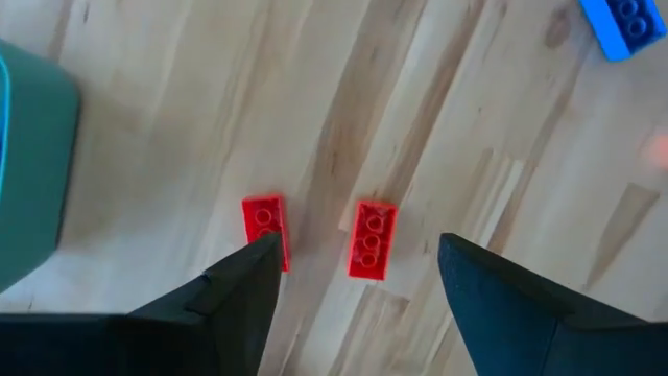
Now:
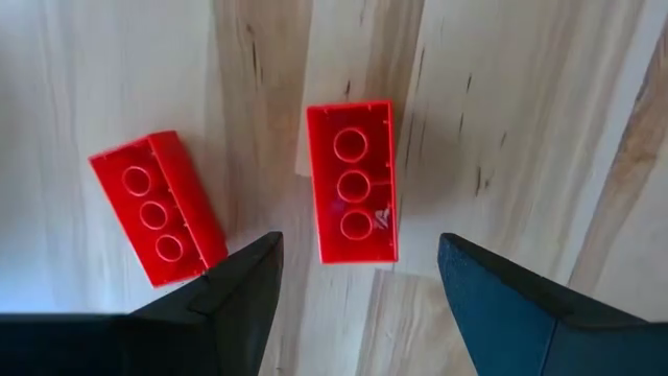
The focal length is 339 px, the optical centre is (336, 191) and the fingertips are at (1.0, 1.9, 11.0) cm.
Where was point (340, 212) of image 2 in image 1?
[362, 252]
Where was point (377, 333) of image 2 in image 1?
[359, 320]
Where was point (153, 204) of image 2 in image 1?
[268, 230]
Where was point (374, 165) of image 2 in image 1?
[383, 234]
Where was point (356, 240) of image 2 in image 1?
[366, 267]
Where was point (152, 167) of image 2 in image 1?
[274, 211]
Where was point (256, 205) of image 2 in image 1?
[313, 241]
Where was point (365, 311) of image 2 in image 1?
[356, 306]
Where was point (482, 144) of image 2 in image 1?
[430, 231]
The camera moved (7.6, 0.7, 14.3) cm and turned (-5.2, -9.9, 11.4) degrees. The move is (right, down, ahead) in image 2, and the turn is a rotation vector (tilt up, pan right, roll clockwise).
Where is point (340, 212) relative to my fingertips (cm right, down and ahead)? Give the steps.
Match in image 1: (362, 252)
Lens distortion: small
Corrected for the turn = (362, 252) rotated by (5.2, 9.9, -11.4) degrees = (430, 210)
Parallax in x = 430 - 340 = 90 px
Pixels from centre = 430 - 336 = 94 px
Depth = (focal length × move right - pixels from centre × move ahead) / parallax = (339 × 7.6 - 94 × 14.3) / 90 = (2576.4 - 1344.2) / 90 = 1232.2 / 90 = 13.7 cm
Right of the camera = (x - centre x) × depth / focal length = (340 - 336) × 13.7 / 339 = 0.2 cm
Down from the camera = (y - centre y) × depth / focal length = (212 - 191) × 13.7 / 339 = 0.8 cm
From the fingertips = (right, down, depth) - fingertips = (0.2, 0.8, 13.7) - (1.0, 1.9, 11.0) = (-0.8, -1.1, 2.7) cm
If I closed now, would that point be between the fingertips? no
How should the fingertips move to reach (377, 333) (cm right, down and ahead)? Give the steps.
Match in image 1: (359, 320)
Lens distortion: small
Corrected for the turn = (359, 320) rotated by (5.2, 9.9, -11.4) degrees = (440, 277)
Parallax in x = 440 - 377 = 63 px
Pixels from centre = 440 - 336 = 104 px
Depth = (focal length × move right - pixels from centre × move ahead) / parallax = (339 × 7.6 - 104 × 14.3) / 63 = (2576.4 - 1487.2) / 63 = 1089.2 / 63 = 17.3 cm
Right of the camera = (x - centre x) × depth / focal length = (377 - 336) × 17.3 / 339 = 2.1 cm
Down from the camera = (y - centre y) × depth / focal length = (333 - 191) × 17.3 / 339 = 7.2 cm
From the fingertips = (right, down, depth) - fingertips = (2.1, 7.2, 17.3) - (1.0, 1.9, 11.0) = (1.1, 5.3, 6.3) cm
If I closed now, would that point be between the fingertips? no
